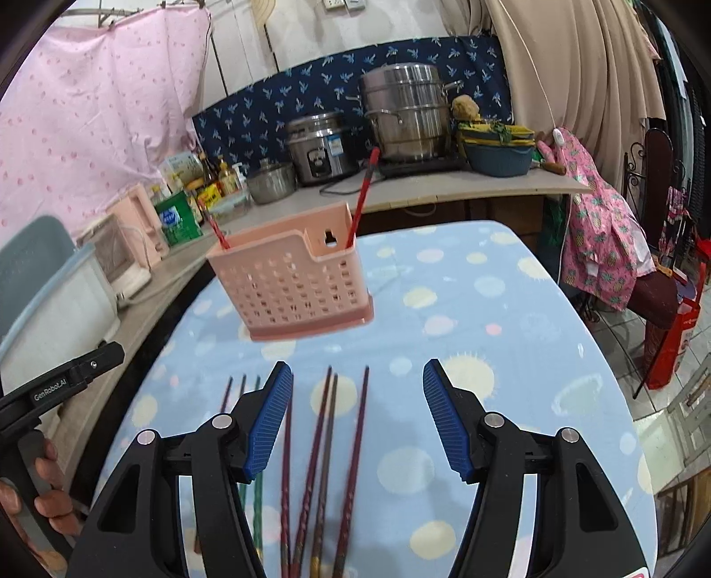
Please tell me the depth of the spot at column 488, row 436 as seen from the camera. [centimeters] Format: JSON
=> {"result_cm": 6.7}
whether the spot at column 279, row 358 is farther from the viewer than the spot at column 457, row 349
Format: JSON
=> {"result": true}
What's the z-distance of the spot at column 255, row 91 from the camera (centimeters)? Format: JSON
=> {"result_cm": 89.0}
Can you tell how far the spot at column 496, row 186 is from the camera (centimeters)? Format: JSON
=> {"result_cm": 60.5}
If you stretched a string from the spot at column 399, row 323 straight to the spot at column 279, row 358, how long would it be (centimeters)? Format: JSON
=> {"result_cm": 16.1}
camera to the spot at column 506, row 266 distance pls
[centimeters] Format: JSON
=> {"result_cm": 38.2}
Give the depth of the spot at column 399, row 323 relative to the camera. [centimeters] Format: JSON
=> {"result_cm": 34.5}
